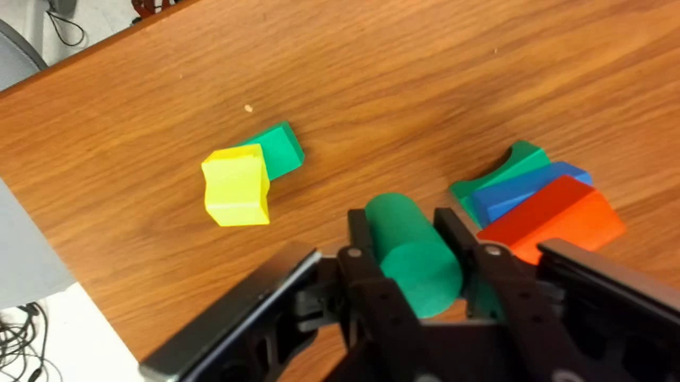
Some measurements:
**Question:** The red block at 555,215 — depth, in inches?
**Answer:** 7.9 in

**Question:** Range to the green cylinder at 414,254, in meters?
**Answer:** 0.134 m

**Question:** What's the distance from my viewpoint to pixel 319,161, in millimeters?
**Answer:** 272 mm

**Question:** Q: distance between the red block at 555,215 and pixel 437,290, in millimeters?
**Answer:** 102 mm

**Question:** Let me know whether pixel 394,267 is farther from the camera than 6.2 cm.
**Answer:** yes

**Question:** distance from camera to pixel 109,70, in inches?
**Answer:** 10.0 in

